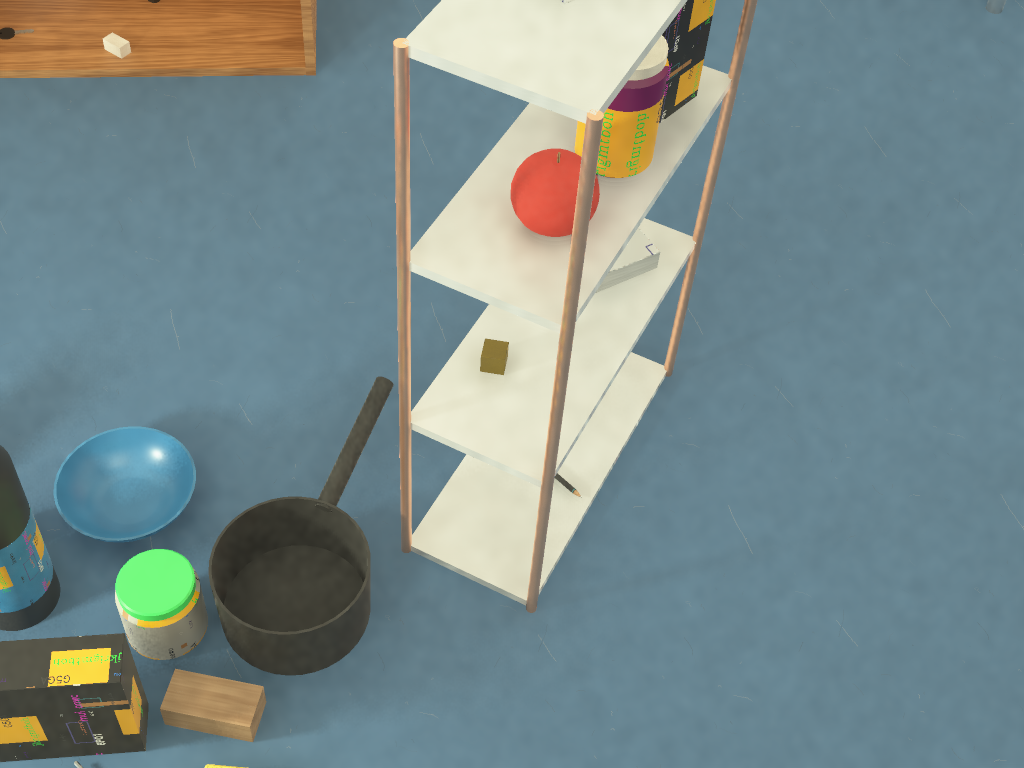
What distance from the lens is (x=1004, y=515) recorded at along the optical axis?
1655mm

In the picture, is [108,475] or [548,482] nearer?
[548,482]

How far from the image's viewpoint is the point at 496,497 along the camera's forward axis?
63.72 inches

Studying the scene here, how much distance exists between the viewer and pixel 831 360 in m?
1.796

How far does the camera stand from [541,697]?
1.472 m

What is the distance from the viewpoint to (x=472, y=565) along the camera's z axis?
1558mm

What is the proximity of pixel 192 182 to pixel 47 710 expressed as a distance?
86.5 cm

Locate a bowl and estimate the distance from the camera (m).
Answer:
(125, 484), 1.610 m

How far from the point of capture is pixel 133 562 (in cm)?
143.9

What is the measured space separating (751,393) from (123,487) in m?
0.783

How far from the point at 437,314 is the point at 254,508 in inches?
16.97

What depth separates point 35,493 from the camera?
1.600 metres

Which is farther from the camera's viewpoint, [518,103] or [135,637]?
[518,103]

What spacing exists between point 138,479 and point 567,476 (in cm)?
50.7

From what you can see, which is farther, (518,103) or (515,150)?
(518,103)

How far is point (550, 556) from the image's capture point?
1571 mm

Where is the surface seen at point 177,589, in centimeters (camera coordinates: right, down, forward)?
(-34.7, 21.3, 142.1)

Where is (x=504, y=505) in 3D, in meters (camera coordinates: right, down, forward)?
(-0.009, 0.143, 1.612)

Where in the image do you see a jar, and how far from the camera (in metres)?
(161, 604), 1.409 metres
